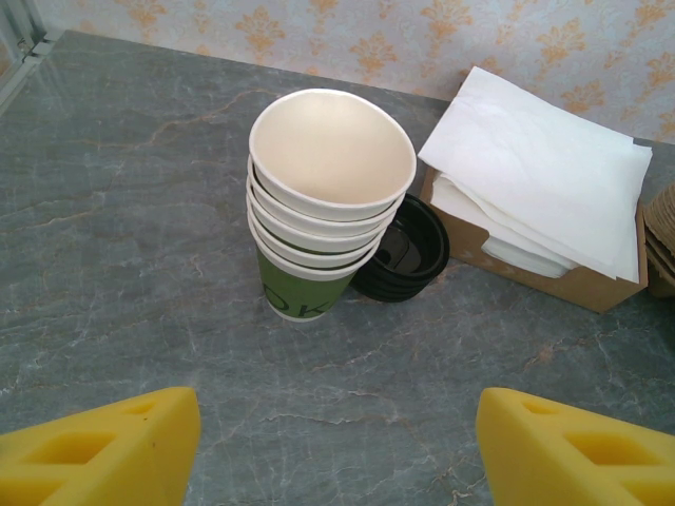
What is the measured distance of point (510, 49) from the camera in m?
0.498

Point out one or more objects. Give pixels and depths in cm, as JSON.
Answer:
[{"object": "napkin box", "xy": [548, 200], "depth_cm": 39.2}]

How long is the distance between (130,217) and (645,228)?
19.29 inches

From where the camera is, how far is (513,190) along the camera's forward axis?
389mm

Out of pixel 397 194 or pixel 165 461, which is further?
pixel 397 194

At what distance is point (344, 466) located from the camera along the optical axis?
0.966 ft

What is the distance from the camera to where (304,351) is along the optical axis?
33.5 centimetres

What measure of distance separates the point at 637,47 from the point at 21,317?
2.253ft

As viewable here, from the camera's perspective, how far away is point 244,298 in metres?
0.350

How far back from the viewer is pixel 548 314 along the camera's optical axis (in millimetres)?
394

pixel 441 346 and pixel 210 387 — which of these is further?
pixel 441 346

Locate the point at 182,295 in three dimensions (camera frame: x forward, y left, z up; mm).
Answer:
(342, 124, -35)

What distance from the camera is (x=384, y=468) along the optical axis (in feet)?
0.978

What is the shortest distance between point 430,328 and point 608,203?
221mm

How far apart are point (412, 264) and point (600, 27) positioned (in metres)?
0.376

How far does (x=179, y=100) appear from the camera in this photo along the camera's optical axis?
46.4 centimetres

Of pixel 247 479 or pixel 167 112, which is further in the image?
pixel 167 112

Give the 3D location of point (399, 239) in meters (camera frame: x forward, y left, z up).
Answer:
(0.360, -0.058, 0.012)
